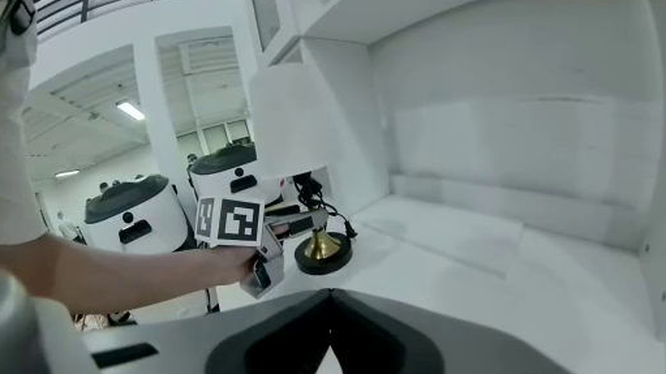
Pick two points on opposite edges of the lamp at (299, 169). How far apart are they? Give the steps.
Physical size ≈ 10.9 cm
Opposite edges: (262, 176), (327, 164)
Size in pixels = sqrt((327 - 262)^2 + (176 - 164)^2) = 66 px
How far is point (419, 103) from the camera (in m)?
0.492
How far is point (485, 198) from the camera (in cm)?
41.4
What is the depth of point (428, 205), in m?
0.531
